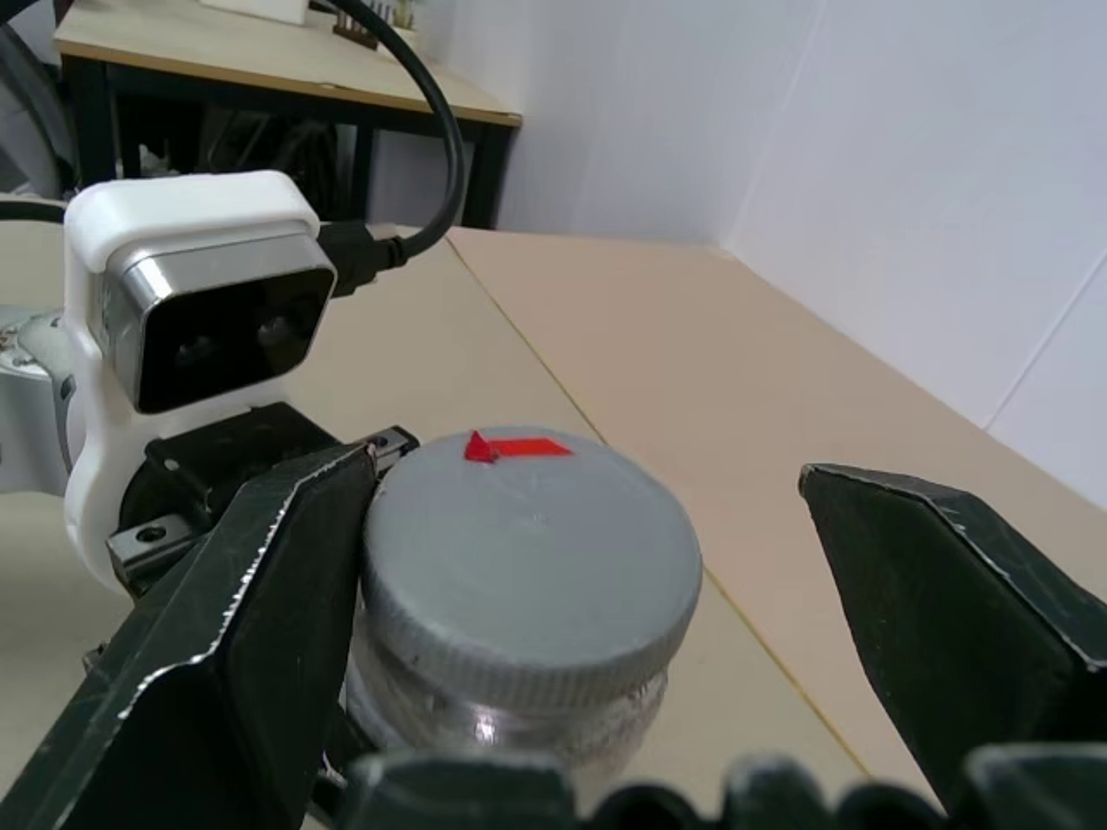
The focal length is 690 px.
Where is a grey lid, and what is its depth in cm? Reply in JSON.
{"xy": [528, 547], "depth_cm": 8.6}
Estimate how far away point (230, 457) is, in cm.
15.7
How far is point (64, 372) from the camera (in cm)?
18.7
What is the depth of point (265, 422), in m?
0.17
